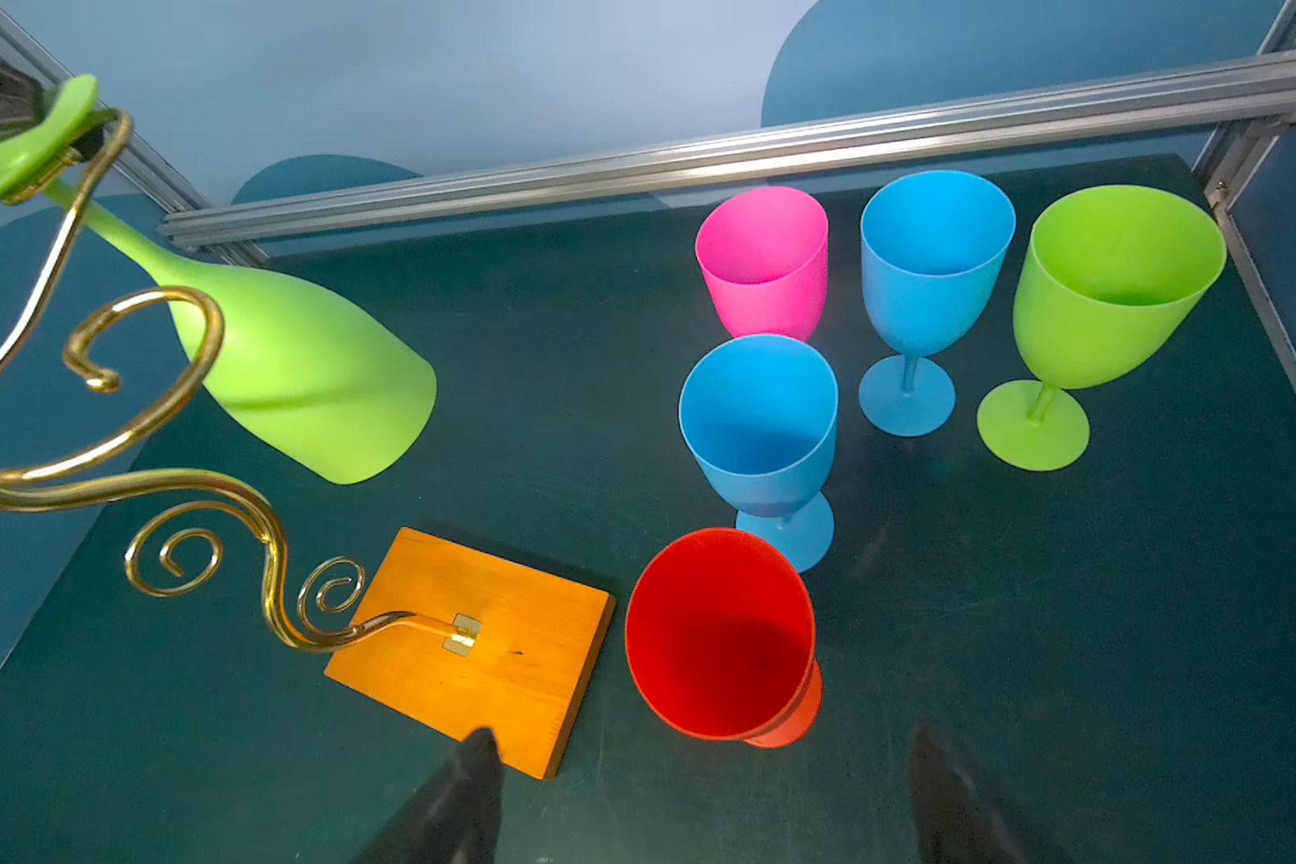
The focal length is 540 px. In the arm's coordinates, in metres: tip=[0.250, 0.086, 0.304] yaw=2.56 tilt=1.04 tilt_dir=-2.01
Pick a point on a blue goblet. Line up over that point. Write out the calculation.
Blue goblet: at (937, 223)
Spot straight below the gripper: (796, 785)
Error right in the image ≈ 0.129 m
Error up in the image ≈ 0.290 m
Image right, in the arm's axes = (cos(yaw), sin(yaw)) = (cos(2.56), sin(2.56)) = (-0.836, 0.549)
Image up, in the arm's axes = (-sin(yaw), cos(yaw)) = (-0.549, -0.836)
Move = error right × image right + error up × image up = 0.129 × (-0.836, 0.549) + 0.290 × (-0.549, -0.836) = (-0.267, -0.172) m
Target = tip + move = (0.250, 0.086) + (-0.267, -0.172) = (-0.017, -0.086) m
Length of the move = √((-0.267)² + (-0.172)²) = 0.318 m
Lined up before the move (within 0.02 m)? 0.318 ≥ 0.02, so no
